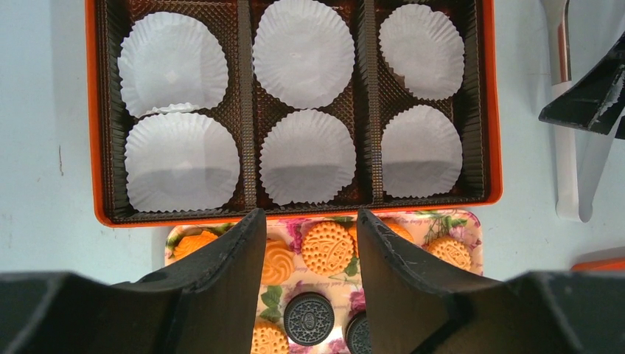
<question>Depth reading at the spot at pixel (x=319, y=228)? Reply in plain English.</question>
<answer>It's about 29 cm away.</answer>
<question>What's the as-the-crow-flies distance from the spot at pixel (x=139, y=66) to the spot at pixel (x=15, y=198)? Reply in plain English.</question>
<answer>I get 15 cm.</answer>
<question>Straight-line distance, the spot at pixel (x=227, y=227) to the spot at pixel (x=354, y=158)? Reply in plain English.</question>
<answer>Straight line: 13 cm.</answer>
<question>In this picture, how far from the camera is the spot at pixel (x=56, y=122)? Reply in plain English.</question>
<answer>27 cm or so.</answer>
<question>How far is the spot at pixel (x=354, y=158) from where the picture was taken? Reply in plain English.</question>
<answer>It's about 29 cm away.</answer>
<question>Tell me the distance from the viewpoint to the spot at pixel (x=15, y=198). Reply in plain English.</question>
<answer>26 cm or so.</answer>
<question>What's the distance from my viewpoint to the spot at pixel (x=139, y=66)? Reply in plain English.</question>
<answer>Depth: 26 cm.</answer>
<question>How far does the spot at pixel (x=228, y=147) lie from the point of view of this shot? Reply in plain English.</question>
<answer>It's roughly 28 cm from the lens.</answer>
